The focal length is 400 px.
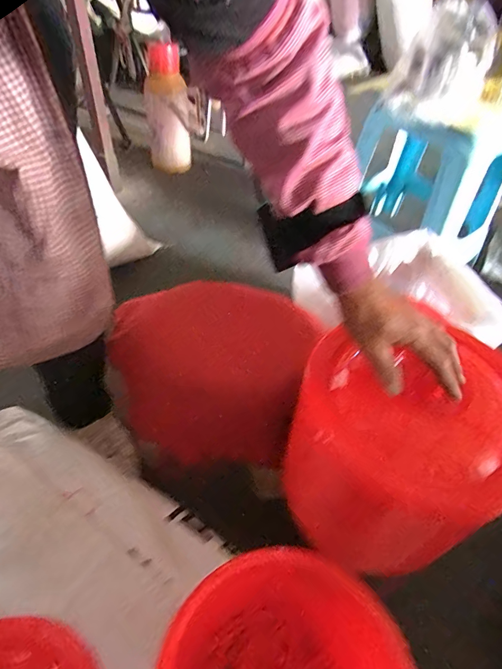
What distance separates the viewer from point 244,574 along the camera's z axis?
0.397 metres

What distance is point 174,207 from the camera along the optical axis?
168.5cm

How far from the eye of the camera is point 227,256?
1.654 meters

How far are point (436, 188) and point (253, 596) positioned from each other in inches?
43.05

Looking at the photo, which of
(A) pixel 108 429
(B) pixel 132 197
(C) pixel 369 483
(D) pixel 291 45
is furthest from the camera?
(B) pixel 132 197

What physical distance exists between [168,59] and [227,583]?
157.6 centimetres

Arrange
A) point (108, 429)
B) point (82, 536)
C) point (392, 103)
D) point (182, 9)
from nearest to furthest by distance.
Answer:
point (182, 9) < point (82, 536) < point (108, 429) < point (392, 103)

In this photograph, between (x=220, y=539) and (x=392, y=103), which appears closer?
(x=220, y=539)

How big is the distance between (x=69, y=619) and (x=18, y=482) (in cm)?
20.4

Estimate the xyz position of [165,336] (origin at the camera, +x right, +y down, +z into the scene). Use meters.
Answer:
(-0.159, 0.004, 0.747)

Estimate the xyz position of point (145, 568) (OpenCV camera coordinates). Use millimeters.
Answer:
(-142, 313, 542)

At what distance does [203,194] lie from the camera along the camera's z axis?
1.685m

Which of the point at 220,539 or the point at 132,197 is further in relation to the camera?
the point at 132,197

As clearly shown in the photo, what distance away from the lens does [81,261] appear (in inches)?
20.24

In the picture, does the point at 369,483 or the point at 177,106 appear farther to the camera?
the point at 177,106

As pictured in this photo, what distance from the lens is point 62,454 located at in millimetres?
642

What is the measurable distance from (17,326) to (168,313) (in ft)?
0.855

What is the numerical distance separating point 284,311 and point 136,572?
1.490 feet

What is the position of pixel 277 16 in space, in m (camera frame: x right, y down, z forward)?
(0.018, -0.216, 0.275)

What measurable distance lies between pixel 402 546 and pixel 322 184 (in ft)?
1.401

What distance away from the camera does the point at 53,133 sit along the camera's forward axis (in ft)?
1.451

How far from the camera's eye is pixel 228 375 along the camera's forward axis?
73.3cm

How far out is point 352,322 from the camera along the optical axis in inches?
15.57
